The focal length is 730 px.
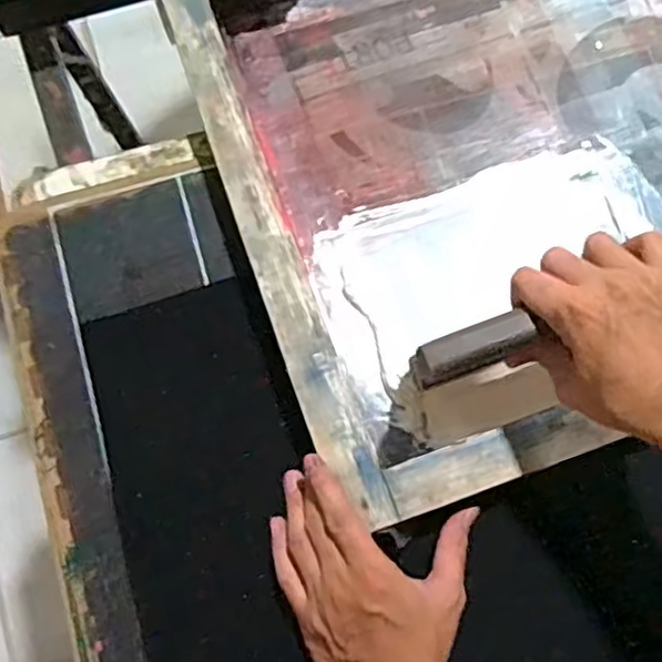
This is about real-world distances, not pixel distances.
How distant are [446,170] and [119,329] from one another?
0.278 meters

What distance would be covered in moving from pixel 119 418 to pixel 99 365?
42 mm

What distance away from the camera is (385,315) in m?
0.542

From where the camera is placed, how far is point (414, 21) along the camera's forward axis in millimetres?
612

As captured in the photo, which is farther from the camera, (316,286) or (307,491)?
(316,286)

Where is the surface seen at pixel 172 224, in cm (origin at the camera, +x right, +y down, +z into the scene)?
(-11.9, -8.1, 58.1)

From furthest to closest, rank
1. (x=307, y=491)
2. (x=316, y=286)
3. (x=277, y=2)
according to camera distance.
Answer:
1. (x=277, y=2)
2. (x=316, y=286)
3. (x=307, y=491)

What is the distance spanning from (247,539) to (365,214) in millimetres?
265

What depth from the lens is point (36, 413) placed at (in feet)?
1.792

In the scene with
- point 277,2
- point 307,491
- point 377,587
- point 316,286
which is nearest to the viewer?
point 377,587

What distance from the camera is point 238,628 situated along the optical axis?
0.533m

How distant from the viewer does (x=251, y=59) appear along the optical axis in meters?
0.614

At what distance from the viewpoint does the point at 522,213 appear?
1.823ft

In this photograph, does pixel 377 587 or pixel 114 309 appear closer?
pixel 377 587

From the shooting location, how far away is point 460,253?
21.71 inches

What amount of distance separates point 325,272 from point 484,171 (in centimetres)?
15.0

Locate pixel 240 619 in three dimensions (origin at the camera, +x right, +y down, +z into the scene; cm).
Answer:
(-6.5, 21.3, 53.5)

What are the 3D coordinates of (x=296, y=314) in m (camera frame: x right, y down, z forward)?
(-0.022, -0.011, 0.514)

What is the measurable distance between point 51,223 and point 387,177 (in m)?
0.260

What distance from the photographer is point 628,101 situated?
0.578 m

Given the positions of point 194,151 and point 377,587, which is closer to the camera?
point 377,587

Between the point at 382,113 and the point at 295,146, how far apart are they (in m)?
0.076

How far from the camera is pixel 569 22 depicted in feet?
1.980
